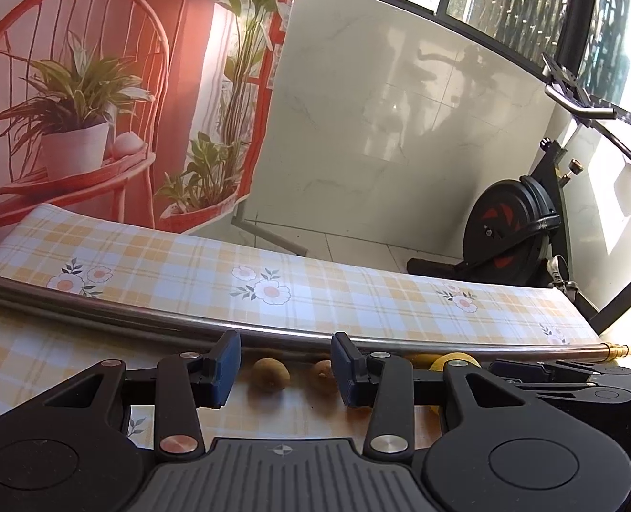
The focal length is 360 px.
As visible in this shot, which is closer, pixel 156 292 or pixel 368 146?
pixel 156 292

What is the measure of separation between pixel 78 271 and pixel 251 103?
787 millimetres

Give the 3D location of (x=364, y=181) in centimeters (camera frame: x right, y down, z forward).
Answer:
(20.0, -29.9, 142.1)

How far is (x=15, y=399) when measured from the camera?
173mm

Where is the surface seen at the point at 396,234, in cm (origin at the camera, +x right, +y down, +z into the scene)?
(36.6, -9.5, 158.8)

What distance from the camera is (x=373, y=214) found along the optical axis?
1514 millimetres

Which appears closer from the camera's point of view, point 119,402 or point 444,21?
point 119,402

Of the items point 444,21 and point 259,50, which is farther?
point 444,21

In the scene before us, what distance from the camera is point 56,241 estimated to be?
1.072ft

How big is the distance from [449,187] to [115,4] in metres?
1.425

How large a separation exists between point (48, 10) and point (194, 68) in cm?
38.9

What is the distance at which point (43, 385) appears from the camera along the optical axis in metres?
0.194

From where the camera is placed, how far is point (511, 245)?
3.807ft

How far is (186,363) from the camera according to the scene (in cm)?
9.5

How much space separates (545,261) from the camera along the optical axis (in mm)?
1052

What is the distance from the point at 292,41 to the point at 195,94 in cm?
54.7

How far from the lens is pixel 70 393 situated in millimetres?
69

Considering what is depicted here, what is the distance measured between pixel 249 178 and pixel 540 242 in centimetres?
102.8

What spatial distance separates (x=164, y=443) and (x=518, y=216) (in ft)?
4.460

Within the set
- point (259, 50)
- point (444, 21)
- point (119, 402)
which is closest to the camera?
point (119, 402)

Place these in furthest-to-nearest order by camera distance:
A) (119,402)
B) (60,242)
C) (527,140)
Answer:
(527,140) > (60,242) > (119,402)

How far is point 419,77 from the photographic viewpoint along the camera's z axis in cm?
121.4

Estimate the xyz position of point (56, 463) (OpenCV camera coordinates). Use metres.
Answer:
(-0.046, 0.038, 0.044)
